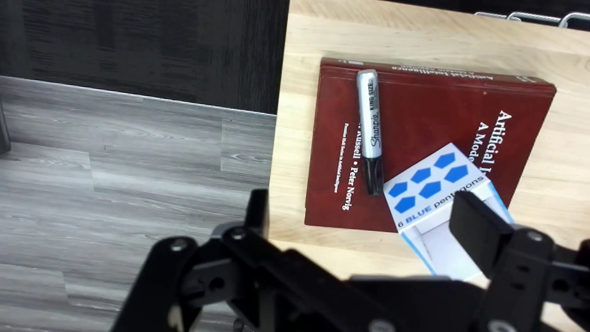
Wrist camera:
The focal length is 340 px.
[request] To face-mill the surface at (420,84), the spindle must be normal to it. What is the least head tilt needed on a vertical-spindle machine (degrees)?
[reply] 4°
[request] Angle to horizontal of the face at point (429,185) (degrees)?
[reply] 89°
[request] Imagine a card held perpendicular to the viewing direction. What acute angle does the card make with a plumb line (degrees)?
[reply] 65°
